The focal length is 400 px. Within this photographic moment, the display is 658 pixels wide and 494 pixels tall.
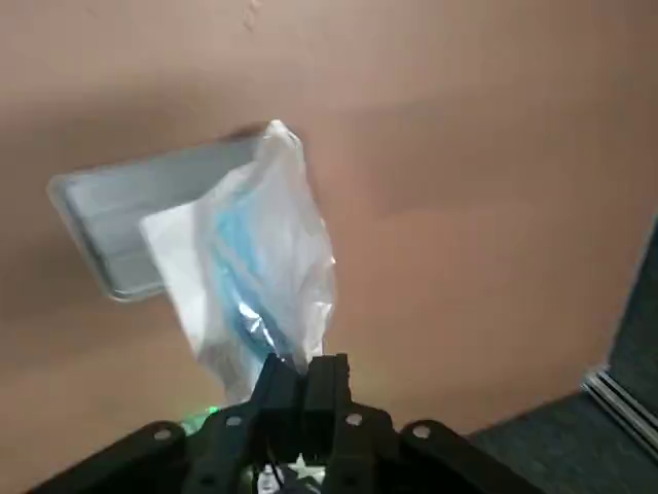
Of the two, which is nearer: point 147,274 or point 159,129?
point 159,129

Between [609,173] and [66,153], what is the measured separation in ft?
2.17

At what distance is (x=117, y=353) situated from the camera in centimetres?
47.8

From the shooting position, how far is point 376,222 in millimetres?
490

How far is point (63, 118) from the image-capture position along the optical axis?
34.6cm

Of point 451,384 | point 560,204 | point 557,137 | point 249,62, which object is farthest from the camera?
point 451,384

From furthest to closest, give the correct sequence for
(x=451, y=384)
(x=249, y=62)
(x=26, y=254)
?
(x=451, y=384) > (x=26, y=254) > (x=249, y=62)

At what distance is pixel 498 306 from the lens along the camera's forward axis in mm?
630

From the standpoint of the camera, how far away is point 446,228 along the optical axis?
52.4 centimetres

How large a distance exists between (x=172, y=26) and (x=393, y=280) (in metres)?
0.38

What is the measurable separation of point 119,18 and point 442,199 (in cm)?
38.0

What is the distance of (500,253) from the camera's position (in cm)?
57.4

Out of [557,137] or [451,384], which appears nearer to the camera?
[557,137]

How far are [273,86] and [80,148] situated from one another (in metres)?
0.19

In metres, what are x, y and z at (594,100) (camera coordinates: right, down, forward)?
(0.326, -0.187, 0.489)

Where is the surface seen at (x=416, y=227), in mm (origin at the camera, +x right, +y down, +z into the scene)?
(108, -30, 510)

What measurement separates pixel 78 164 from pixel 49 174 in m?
0.03

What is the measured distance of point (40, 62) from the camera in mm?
323

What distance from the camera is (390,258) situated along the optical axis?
0.52 m

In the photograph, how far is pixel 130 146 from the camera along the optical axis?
0.37 metres

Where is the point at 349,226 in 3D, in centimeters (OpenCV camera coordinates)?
(2.0, -2.9, 48.1)

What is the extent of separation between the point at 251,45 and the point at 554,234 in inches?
19.25

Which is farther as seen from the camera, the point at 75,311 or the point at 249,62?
the point at 75,311
